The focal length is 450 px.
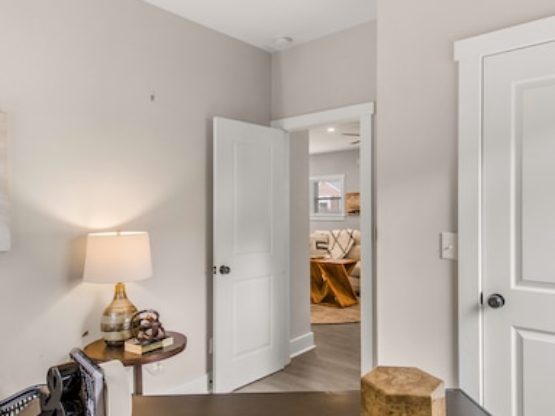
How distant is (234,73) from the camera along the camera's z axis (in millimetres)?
3578

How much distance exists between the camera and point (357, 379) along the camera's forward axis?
3.60 meters

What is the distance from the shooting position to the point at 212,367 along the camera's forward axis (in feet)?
10.8

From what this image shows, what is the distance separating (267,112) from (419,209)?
1.95m

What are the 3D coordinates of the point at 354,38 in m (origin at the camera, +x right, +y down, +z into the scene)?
(0.55, -1.24, 3.43)

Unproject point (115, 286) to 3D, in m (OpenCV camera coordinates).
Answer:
(-0.97, 0.47, 2.61)

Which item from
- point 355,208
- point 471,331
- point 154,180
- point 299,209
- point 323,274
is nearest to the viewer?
point 471,331

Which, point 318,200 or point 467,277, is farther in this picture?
point 318,200

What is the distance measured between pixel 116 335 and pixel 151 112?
1458mm

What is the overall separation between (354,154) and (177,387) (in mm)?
6359

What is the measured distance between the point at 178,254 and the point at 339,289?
3.64 metres

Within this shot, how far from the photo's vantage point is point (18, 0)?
90.9 inches

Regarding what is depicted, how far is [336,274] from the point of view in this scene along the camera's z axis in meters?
6.36

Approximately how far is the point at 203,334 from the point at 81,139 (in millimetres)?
1619

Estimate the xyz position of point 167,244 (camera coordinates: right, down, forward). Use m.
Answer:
(-0.77, 0.25, 3.06)

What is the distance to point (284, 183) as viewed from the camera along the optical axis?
12.7ft

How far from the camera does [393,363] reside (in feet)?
8.00

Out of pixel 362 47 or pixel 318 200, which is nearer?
pixel 362 47

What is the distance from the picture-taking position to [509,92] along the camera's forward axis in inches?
79.8

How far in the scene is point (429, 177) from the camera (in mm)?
2284

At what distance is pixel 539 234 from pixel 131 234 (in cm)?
198

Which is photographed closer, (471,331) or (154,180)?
(471,331)

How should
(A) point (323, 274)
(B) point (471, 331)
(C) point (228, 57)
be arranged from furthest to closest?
(A) point (323, 274) → (C) point (228, 57) → (B) point (471, 331)
